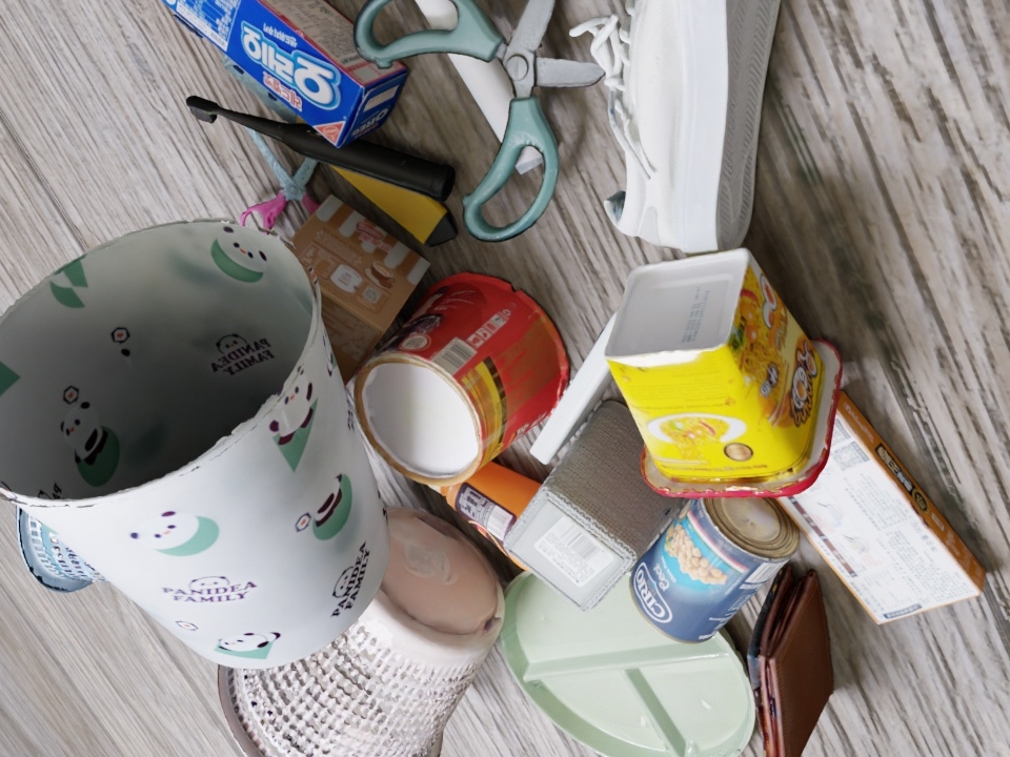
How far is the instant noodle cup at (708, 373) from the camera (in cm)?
57.0
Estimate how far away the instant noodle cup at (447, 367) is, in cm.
70.8
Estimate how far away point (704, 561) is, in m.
0.642
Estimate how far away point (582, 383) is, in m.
0.659
